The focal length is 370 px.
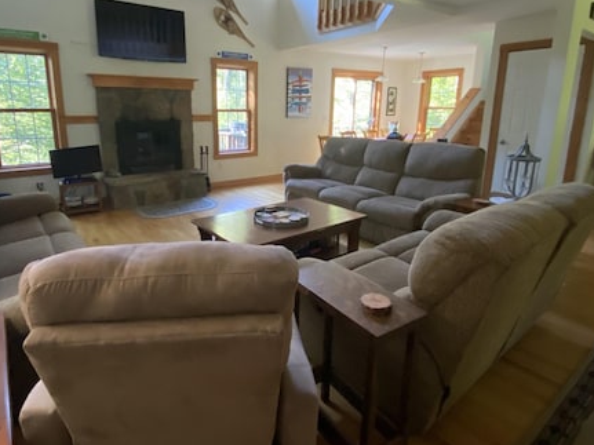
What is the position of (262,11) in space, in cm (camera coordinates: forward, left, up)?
(572, 58, 344)

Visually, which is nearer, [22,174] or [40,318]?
[40,318]

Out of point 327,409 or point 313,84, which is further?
point 313,84

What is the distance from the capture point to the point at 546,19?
4.08 meters

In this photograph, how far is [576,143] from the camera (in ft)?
15.4

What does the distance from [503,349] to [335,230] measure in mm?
1166

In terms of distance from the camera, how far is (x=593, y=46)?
4.38 metres

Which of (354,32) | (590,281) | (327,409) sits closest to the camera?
(327,409)

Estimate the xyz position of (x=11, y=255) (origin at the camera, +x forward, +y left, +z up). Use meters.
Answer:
(2.02, 1.66, -0.19)

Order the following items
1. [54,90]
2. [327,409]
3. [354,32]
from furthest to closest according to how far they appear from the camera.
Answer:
1. [354,32]
2. [54,90]
3. [327,409]

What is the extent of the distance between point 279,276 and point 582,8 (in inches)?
170

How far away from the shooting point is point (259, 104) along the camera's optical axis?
6.09 m

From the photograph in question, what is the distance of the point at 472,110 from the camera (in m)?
5.75

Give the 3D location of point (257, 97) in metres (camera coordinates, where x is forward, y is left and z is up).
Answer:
(6.01, 0.69, 2.11)

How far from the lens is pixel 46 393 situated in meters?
0.93

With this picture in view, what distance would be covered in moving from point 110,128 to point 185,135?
41.1 inches

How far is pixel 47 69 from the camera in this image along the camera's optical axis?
408cm

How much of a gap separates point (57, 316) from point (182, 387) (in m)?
0.30

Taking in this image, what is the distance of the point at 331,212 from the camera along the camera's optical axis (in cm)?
299

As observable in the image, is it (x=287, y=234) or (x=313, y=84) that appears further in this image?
(x=313, y=84)

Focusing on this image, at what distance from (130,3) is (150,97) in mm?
1202

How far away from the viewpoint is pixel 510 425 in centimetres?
174

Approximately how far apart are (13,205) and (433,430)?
3012mm
